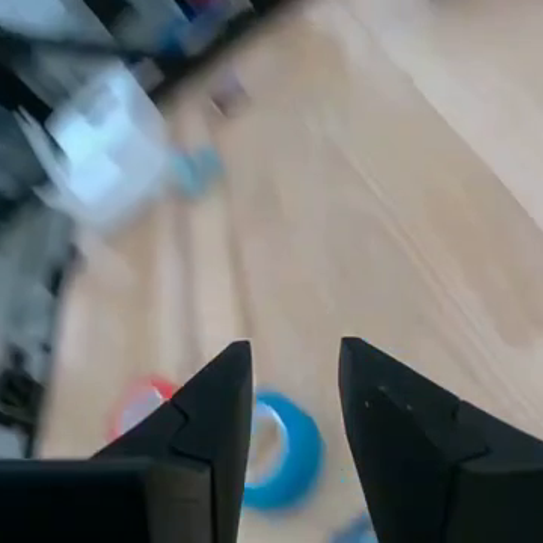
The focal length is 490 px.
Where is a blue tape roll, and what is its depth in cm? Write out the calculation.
Location: (272, 492)
Opposite edges: (278, 509), (292, 403)
Size in pixels = √((292 - 278)² + (509 - 403)²) = 107 px
True size ≈ 5.5 cm
Distance from the camera = focal length · true size / size in pixels = 490 · 5.5 / 107 = 25.2 cm
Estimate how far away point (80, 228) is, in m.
0.62
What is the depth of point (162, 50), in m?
0.67
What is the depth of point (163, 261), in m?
0.47
